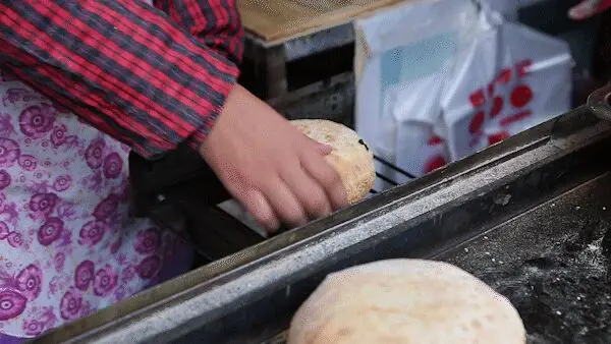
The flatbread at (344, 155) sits 1.3 m from the camera.
